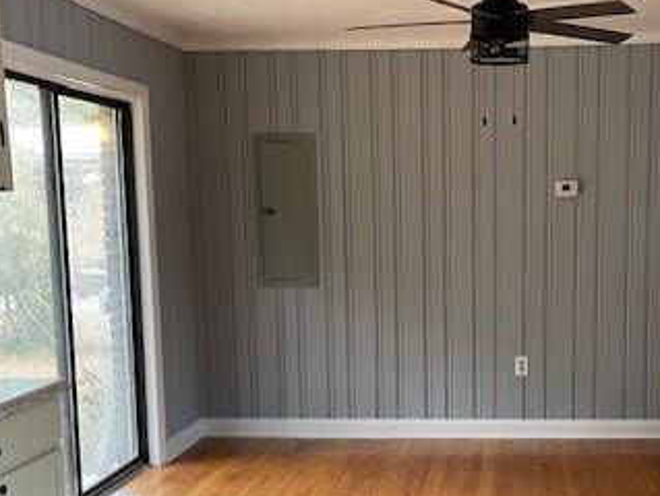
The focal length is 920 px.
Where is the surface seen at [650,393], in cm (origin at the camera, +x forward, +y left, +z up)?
(542, -197, -89)

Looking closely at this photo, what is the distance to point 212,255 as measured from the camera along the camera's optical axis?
5.88 metres

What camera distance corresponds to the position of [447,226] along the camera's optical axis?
5.59m

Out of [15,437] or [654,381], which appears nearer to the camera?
[15,437]

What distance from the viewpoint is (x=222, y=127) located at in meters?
5.84

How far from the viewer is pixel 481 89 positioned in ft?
18.2

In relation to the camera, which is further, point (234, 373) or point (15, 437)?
point (234, 373)

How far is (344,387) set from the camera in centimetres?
575

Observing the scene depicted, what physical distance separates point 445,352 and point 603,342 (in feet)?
3.19

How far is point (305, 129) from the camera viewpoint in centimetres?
573

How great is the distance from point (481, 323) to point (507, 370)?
1.12 feet

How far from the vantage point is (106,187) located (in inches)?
196

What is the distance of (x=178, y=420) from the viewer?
5536 mm

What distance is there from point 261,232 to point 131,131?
1.04 m

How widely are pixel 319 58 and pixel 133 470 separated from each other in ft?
8.64

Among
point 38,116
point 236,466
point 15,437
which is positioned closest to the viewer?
point 15,437

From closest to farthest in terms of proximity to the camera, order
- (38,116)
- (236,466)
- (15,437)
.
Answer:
(15,437)
(38,116)
(236,466)

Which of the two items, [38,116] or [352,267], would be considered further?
[352,267]

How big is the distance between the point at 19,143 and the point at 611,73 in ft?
10.7

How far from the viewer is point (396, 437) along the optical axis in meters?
5.69

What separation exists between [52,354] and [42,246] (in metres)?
0.48

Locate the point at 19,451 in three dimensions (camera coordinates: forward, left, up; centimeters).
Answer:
(265, 86, -57)

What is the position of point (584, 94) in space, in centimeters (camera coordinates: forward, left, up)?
(542, -151, 91)
